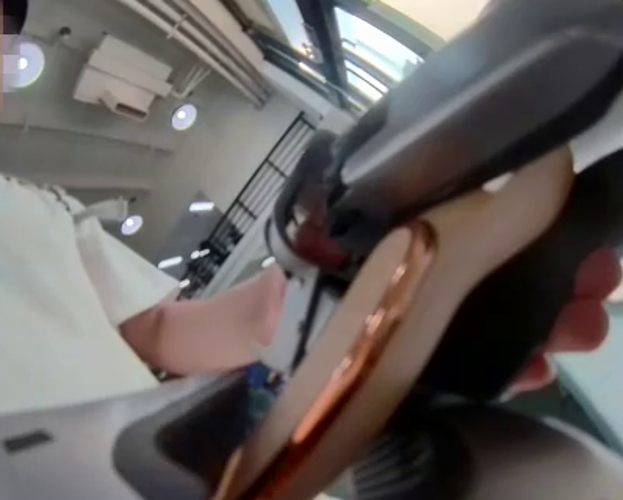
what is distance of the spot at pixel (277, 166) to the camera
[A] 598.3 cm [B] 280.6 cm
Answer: [A]
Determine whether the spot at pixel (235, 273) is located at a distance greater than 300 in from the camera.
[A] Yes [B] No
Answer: [B]
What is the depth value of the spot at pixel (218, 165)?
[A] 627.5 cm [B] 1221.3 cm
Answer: [A]
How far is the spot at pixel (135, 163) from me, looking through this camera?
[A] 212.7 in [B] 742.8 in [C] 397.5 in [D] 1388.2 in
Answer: [A]
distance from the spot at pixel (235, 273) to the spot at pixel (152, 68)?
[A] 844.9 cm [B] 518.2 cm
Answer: [B]
